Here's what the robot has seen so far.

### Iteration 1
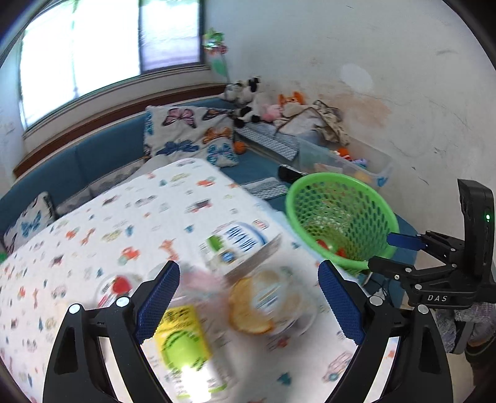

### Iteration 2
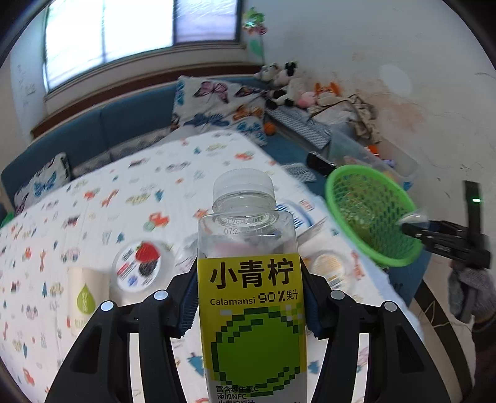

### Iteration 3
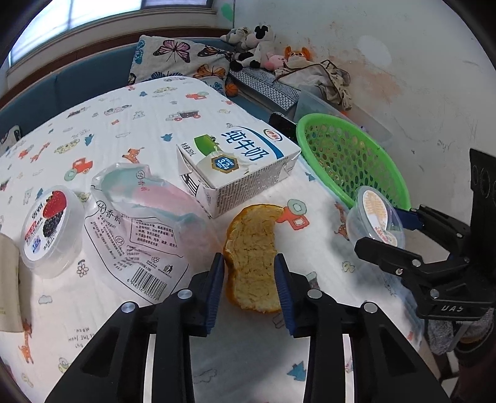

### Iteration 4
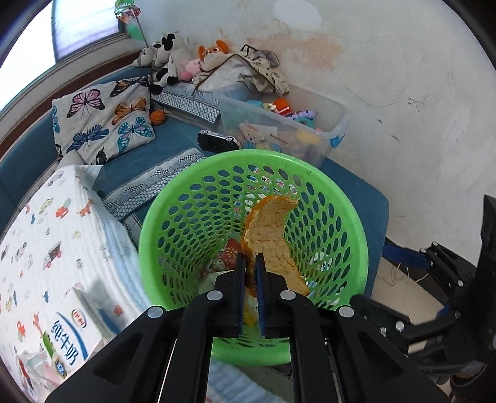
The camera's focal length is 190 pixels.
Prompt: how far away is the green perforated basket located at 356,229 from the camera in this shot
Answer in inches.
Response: 8.5

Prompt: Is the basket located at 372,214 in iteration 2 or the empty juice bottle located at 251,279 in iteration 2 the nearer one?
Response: empty juice bottle

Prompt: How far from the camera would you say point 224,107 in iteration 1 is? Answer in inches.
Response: 48.4

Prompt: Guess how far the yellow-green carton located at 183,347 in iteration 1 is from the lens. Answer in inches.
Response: 5.7

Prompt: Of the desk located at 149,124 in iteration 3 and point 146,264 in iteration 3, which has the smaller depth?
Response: point 146,264 in iteration 3

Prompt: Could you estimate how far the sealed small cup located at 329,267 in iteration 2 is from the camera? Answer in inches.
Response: 8.5

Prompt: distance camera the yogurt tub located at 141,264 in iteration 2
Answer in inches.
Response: 8.4

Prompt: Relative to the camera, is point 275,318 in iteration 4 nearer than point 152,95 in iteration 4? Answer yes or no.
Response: Yes

